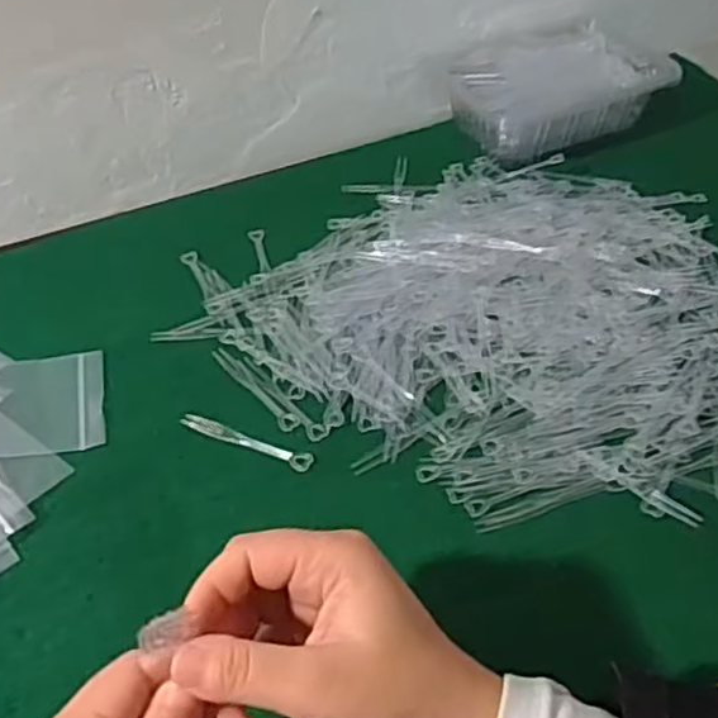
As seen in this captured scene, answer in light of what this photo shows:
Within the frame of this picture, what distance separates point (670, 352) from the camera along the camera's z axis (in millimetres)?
501

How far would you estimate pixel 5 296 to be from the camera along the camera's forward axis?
58.7 centimetres

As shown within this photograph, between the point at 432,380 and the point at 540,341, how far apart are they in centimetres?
7.3

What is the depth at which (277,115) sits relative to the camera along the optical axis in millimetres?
666

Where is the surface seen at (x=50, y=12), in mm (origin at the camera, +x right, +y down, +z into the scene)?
(-200, -225, 538)

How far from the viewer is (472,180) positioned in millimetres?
643

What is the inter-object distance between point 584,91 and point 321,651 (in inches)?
19.52

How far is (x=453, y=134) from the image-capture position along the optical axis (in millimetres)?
698

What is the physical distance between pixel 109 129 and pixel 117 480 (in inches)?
11.24

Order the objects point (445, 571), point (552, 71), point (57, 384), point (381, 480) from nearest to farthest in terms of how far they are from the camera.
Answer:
point (445, 571)
point (381, 480)
point (57, 384)
point (552, 71)

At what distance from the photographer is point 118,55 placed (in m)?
0.58

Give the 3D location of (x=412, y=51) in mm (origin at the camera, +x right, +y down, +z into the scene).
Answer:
(44, -255, 682)

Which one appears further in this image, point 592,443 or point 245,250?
point 245,250

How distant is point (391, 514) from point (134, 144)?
1.201ft

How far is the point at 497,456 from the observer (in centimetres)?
45.9

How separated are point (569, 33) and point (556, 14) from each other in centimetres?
3.2

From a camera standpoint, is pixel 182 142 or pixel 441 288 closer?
pixel 441 288

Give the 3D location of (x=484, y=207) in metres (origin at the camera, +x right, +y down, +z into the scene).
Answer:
(0.093, -0.112, 0.607)

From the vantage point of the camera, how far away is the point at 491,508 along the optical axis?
43.8cm

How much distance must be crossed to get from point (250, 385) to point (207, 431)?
0.04 metres

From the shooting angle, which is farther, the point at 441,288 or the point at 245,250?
the point at 245,250

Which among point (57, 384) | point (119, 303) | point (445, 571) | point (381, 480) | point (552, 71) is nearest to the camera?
point (445, 571)

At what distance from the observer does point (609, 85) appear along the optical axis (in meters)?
0.63
